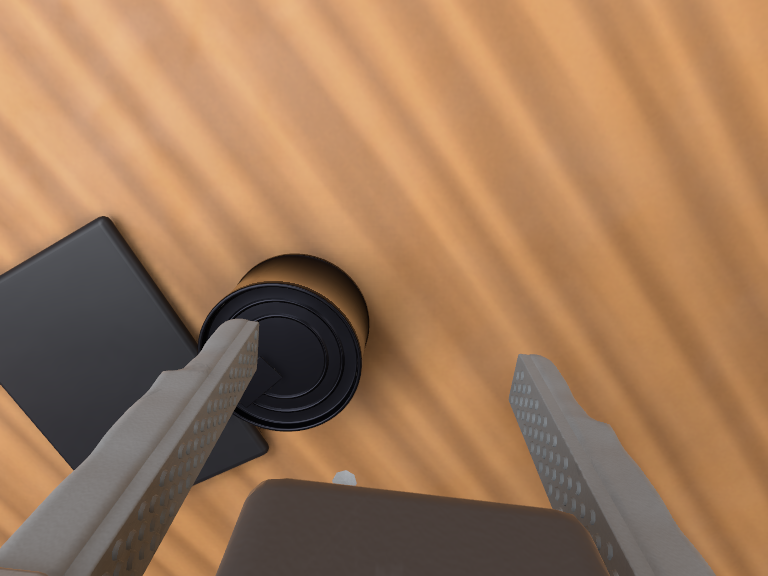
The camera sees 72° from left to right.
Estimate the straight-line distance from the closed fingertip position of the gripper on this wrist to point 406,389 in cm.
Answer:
11.7

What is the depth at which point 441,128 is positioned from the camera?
9.20 inches

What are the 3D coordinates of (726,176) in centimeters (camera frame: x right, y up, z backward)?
(15.2, 5.0, -23.4)

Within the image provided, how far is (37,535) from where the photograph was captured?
77 mm

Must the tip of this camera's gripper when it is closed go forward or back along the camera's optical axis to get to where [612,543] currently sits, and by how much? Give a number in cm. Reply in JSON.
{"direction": "back", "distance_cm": 7.4}

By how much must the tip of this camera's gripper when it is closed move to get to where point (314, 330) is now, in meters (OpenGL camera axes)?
(-0.030, 0.005, -0.057)

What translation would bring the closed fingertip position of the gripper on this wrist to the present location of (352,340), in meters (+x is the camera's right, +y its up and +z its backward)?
(-0.014, 0.001, -0.058)

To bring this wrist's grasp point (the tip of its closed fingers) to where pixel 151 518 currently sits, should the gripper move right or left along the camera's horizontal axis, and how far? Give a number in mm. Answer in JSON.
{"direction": "left", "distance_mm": 42}

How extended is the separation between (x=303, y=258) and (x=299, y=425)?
0.078 metres

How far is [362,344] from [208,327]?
0.220 feet

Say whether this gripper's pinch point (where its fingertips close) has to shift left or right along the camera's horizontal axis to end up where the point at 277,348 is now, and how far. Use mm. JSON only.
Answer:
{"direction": "left", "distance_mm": 47}

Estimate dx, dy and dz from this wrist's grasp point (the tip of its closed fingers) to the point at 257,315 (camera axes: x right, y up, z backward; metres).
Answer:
(-0.055, 0.012, -0.057)

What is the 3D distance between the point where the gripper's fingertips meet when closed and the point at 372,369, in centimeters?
11.1

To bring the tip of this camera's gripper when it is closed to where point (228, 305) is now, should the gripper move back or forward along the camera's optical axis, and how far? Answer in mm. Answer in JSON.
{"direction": "forward", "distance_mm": 56}

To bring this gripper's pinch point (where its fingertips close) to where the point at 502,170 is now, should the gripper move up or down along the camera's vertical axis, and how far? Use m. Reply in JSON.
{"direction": "up", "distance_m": 0.076}

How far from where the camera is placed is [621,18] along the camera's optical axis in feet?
0.707

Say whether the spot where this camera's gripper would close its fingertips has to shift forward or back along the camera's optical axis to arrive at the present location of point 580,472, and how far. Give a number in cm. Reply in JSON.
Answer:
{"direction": "back", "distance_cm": 5.7}

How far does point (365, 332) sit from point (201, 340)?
74mm

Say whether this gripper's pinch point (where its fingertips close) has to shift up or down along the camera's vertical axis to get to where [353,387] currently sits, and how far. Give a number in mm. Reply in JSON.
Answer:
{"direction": "down", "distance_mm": 20}

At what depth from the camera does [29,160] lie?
248mm
